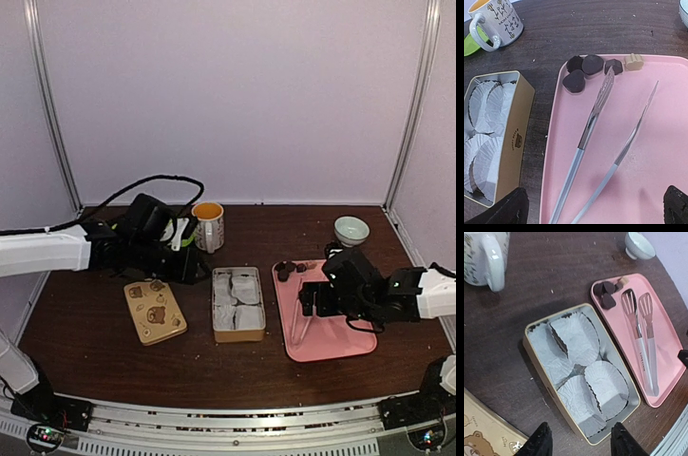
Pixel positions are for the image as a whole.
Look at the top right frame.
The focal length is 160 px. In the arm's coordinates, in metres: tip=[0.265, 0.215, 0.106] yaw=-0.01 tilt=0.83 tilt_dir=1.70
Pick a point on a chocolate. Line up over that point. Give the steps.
Chocolate: at (593, 65)
Where the gripper would land: (607, 188)
Error right in the picture ≈ -0.012 m
Error up in the picture ≈ 0.167 m
Picture right, in the arm's axes = (cos(yaw), sin(yaw)) = (cos(-0.01), sin(-0.01)) = (1.000, -0.010)
Picture up, in the arm's axes = (-sin(yaw), cos(yaw)) = (0.010, 1.000)
Move = error right * picture right + error up * picture up = -0.012 * (1.000, -0.010) + 0.167 * (0.010, 1.000) = (-0.010, 0.167) m
New position = tip + move = (0.265, 0.215) + (-0.010, 0.167) = (0.255, 0.382) m
Length of the move = sqrt((-0.010)^2 + 0.167^2) = 0.167 m
Lined up before moving (within 0.02 m)? 0.167 >= 0.02, so no
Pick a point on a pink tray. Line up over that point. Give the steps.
Pink tray: at (675, 123)
Where the gripper would land: (607, 188)
Error right in the picture ≈ 0.096 m
Error up in the picture ≈ 0.076 m
Picture right, in the arm's axes = (cos(yaw), sin(yaw)) = (cos(-0.01), sin(-0.01)) = (1.000, -0.010)
Picture up, in the arm's axes = (-sin(yaw), cos(yaw)) = (0.010, 1.000)
Move = error right * picture right + error up * picture up = 0.096 * (1.000, -0.010) + 0.076 * (0.010, 1.000) = (0.097, 0.075) m
New position = tip + move = (0.265, 0.215) + (0.097, 0.075) = (0.362, 0.290) m
Length of the move = sqrt(0.097^2 + 0.075^2) = 0.123 m
Lined up before moving (within 0.02 m)? 0.123 >= 0.02, so no
